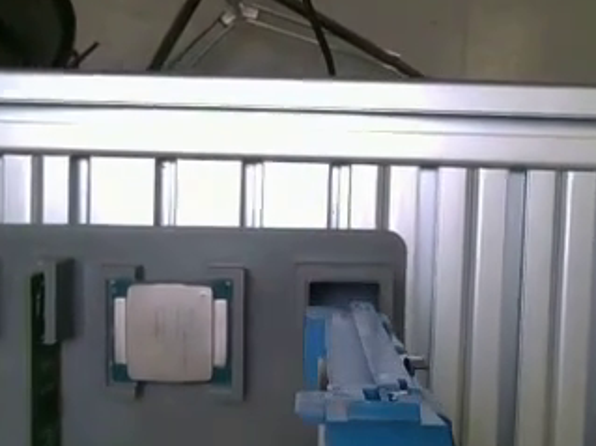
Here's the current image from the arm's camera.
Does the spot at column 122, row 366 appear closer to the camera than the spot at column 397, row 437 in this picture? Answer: No.
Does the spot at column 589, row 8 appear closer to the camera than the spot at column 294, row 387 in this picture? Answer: No.
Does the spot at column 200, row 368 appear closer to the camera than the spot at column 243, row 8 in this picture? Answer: Yes.
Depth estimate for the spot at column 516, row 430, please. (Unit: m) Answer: 0.334
